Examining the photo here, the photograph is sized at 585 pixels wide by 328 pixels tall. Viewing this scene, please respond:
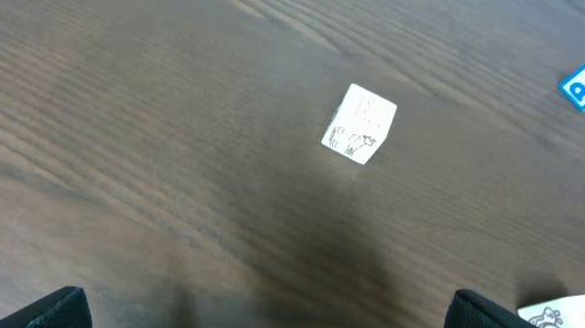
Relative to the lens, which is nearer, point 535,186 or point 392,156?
point 392,156

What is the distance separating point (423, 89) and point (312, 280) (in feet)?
0.578

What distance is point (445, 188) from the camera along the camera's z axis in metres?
0.253

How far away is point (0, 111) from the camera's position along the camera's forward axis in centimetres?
19.5

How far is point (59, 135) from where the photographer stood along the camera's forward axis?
19.7 cm

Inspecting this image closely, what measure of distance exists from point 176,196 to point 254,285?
0.060m

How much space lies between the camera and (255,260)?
0.635 ft

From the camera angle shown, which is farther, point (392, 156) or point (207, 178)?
point (392, 156)

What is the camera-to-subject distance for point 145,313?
0.546 ft

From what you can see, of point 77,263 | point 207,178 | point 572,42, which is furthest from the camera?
point 572,42

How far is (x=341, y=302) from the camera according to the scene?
0.640 ft

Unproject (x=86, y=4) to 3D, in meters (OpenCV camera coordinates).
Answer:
(-0.137, -0.107, 0.251)

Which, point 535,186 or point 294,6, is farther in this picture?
point 294,6

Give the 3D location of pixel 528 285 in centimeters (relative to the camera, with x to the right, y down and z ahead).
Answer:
(13.6, 7.1, 23.3)

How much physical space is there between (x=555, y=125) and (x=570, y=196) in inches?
2.64

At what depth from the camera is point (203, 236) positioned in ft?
0.630

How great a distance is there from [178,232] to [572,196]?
26.7cm

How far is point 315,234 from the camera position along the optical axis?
0.211 meters

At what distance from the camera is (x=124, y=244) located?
7.04 inches

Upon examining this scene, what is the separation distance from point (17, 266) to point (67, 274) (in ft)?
0.071

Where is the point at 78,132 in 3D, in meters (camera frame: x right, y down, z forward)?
(-0.115, -0.017, 0.202)

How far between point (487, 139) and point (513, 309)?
0.120m

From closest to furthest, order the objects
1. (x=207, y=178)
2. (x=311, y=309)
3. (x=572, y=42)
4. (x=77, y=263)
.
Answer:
(x=77, y=263)
(x=311, y=309)
(x=207, y=178)
(x=572, y=42)
